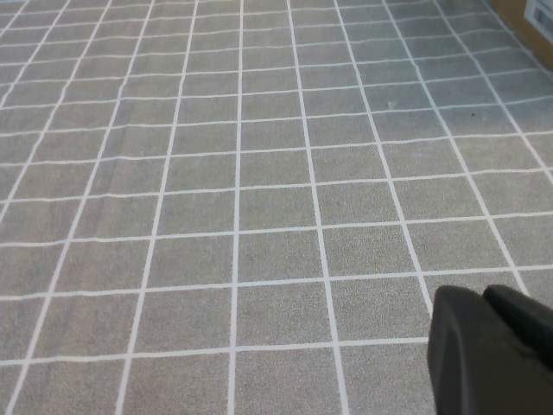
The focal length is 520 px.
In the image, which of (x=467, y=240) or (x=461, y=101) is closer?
(x=467, y=240)

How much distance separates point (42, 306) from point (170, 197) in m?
0.094

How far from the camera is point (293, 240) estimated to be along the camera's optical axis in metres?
0.286

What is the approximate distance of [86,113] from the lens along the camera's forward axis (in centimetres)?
38.7

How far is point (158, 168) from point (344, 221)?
0.413ft

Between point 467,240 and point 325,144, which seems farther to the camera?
point 325,144

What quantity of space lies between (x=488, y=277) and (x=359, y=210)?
7.6 cm

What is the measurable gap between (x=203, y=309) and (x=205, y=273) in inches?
0.90

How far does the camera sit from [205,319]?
0.824 feet

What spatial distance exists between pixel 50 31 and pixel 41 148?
0.620ft

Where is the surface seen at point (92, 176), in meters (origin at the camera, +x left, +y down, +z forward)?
(0.114, -0.027, 0.333)

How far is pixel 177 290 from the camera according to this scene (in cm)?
26.5

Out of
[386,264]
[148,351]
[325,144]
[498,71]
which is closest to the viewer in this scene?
[148,351]

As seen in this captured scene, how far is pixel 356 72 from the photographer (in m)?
0.406

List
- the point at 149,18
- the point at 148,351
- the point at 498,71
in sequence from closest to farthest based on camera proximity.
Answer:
the point at 148,351
the point at 498,71
the point at 149,18

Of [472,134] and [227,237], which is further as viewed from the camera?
[472,134]

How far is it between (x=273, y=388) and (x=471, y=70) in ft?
0.970

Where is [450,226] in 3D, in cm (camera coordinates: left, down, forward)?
(-9.7, 0.4, 28.9)

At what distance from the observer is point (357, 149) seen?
13.43 inches

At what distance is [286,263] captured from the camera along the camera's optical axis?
0.274 meters

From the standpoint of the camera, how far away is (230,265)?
275 mm

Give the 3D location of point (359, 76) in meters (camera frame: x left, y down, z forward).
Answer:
(-0.066, -0.109, 0.401)

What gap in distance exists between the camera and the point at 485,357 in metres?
0.080
